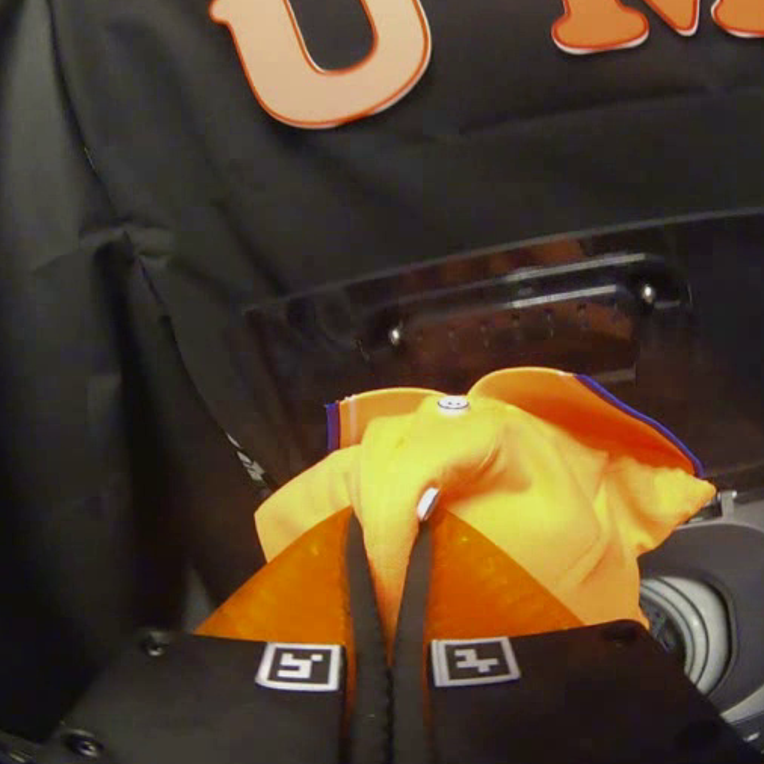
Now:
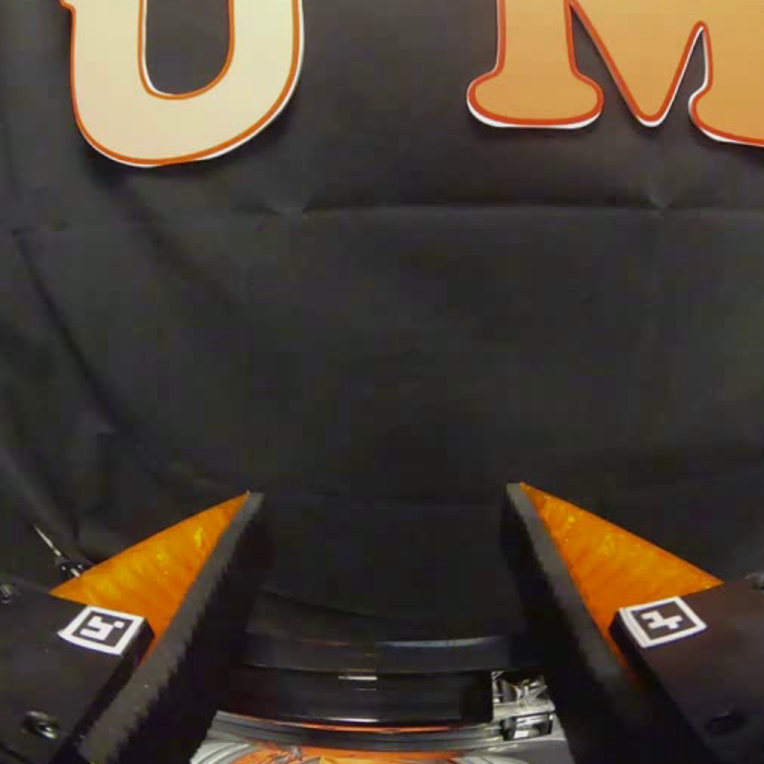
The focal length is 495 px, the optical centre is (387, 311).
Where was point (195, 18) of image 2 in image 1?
[336, 15]
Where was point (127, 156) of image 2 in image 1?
[313, 121]
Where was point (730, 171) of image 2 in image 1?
[763, 58]
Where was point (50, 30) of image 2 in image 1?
[207, 42]
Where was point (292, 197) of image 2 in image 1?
[447, 125]
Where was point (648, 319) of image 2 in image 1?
[730, 178]
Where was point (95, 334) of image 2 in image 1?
[306, 264]
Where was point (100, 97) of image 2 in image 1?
[275, 83]
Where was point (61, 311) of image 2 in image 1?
[271, 253]
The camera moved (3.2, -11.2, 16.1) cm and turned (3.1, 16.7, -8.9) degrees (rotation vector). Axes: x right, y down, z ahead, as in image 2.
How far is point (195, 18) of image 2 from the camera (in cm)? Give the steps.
Match in image 1: (336, 15)
Lens distortion: too large to triangulate
Depth ≈ 39.2 cm
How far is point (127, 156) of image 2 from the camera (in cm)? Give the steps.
Match in image 1: (313, 121)
Lens distortion: too large to triangulate
Depth ≈ 44.8 cm
